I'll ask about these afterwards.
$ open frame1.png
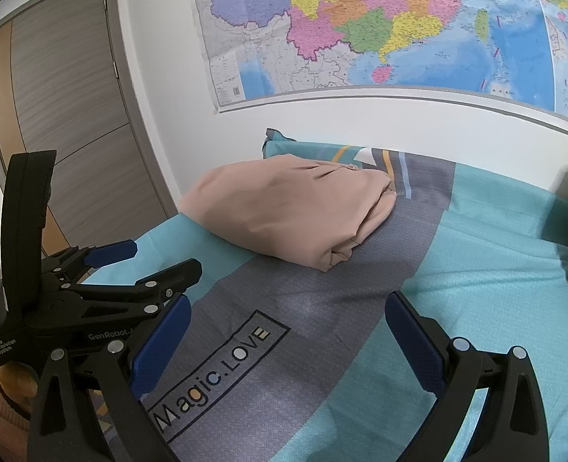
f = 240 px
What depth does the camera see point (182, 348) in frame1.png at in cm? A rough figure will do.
20
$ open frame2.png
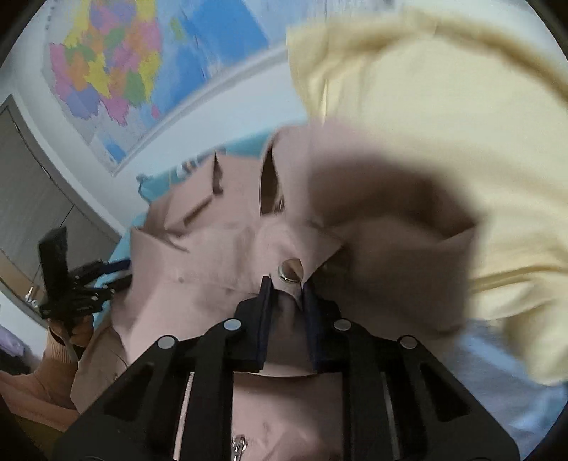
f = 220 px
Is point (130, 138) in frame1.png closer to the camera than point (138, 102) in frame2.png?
no
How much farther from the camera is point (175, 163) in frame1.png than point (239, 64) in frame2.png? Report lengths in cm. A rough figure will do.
99
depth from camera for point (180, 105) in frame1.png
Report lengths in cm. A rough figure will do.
81
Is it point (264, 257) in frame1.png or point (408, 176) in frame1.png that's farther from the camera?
point (408, 176) in frame1.png
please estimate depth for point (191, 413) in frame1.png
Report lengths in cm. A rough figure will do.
14
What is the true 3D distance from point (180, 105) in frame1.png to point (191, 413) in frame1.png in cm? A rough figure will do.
99
